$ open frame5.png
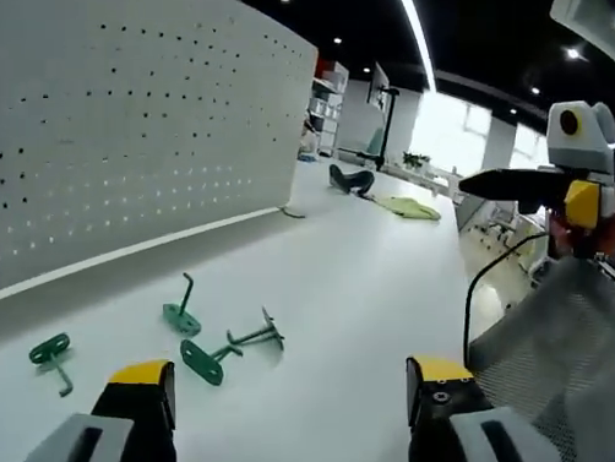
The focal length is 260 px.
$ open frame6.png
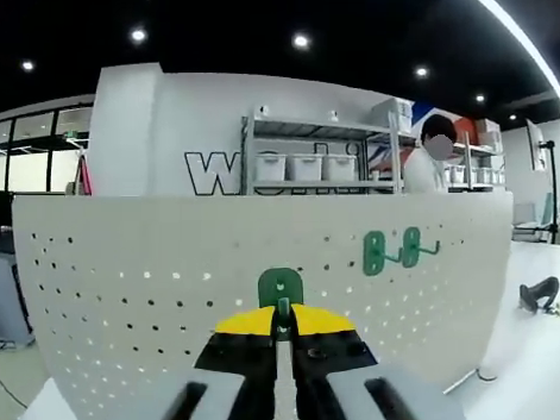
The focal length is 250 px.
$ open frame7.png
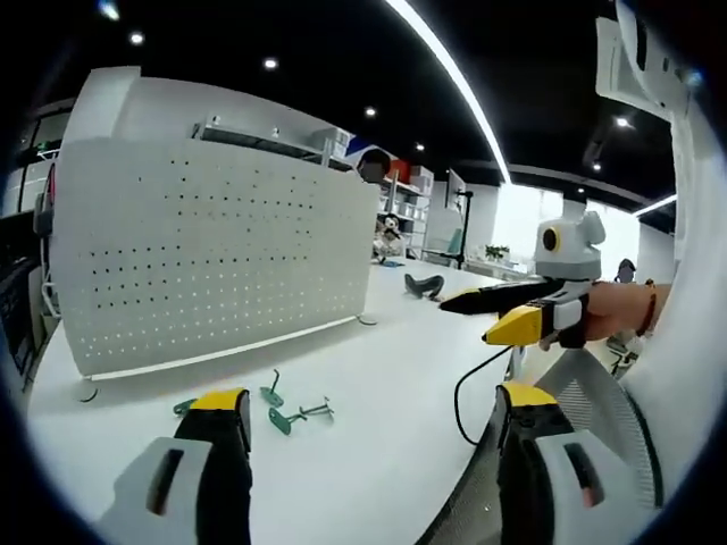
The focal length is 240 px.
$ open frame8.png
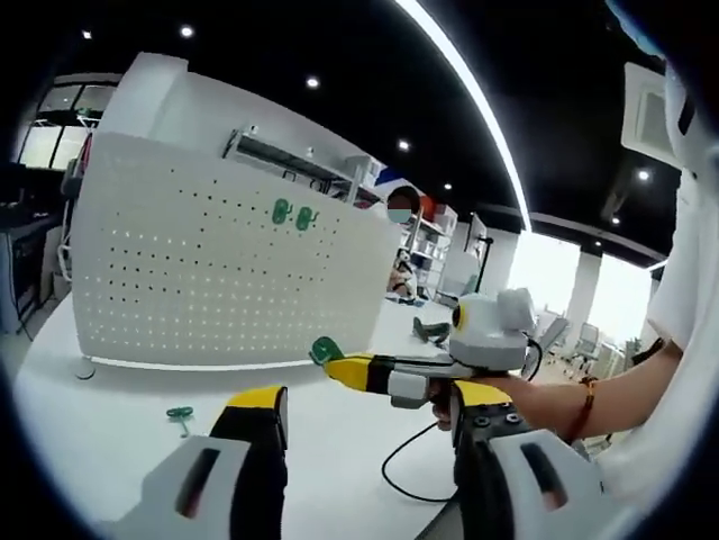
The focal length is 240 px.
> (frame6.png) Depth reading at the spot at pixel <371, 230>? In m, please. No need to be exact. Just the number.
0.23
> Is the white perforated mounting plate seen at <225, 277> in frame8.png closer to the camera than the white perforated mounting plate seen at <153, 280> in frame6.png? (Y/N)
N
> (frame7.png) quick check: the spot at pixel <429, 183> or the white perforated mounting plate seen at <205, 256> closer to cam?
white perforated mounting plate seen at <205, 256>
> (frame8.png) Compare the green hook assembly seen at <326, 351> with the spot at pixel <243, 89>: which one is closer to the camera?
green hook assembly seen at <326, 351>
